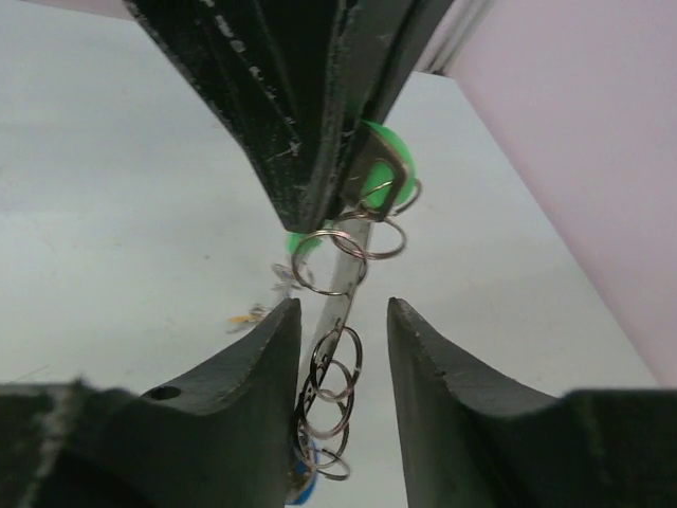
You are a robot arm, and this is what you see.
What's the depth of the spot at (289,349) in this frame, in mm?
Looks like 120 millimetres.

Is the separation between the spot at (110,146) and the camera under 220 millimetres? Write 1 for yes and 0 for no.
0

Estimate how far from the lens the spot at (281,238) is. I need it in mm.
445 millimetres from the camera.

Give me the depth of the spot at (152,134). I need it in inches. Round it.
Looks like 18 inches.

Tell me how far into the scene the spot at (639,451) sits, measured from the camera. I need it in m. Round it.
Close to 0.03 metres.

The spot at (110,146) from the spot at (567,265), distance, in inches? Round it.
Around 23 inches, point to point.

